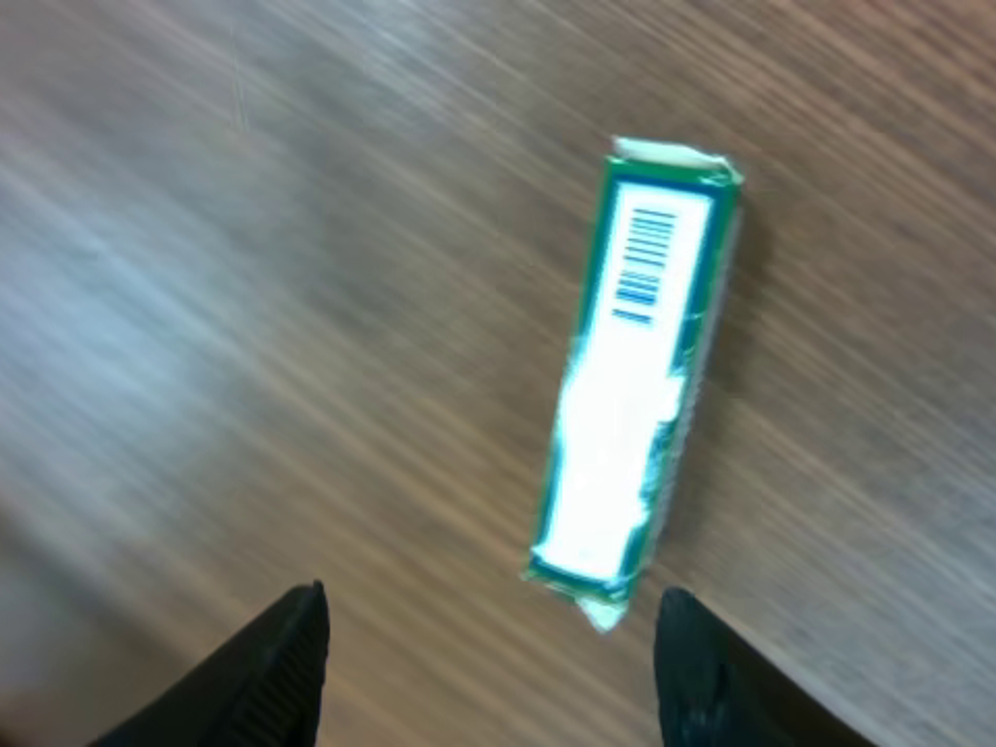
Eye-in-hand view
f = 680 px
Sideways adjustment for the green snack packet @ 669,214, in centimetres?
Close to 3cm right.
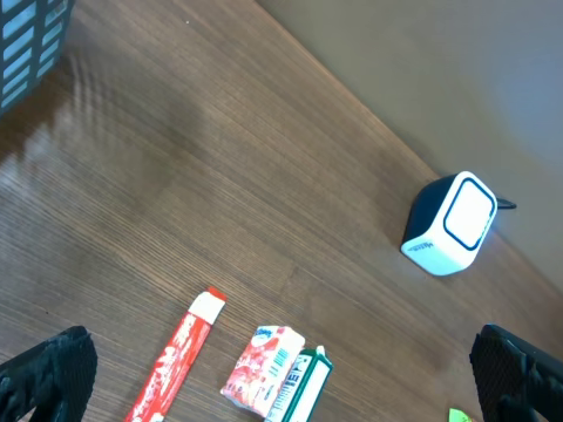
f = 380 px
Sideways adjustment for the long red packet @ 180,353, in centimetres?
Close to 9cm left.
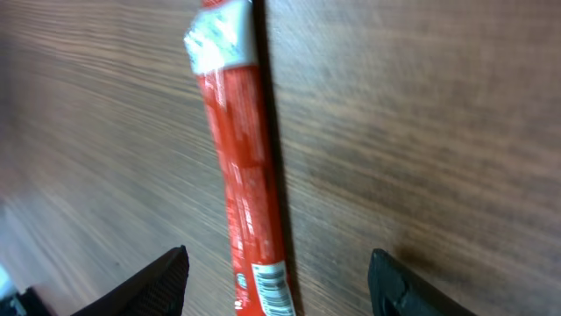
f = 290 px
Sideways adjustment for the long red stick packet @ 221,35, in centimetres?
Close to 2cm left.
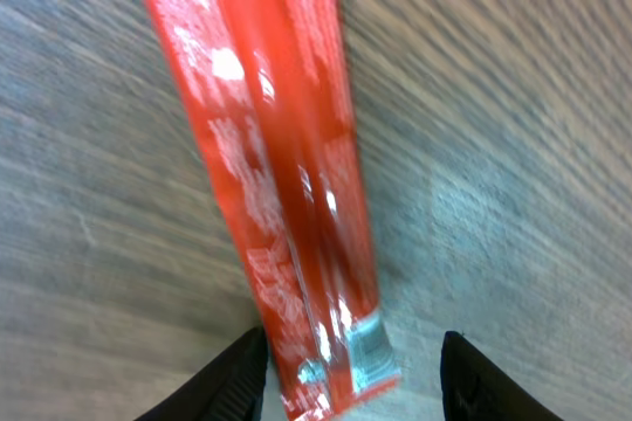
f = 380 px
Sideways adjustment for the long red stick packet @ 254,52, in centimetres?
Close to 2cm left.
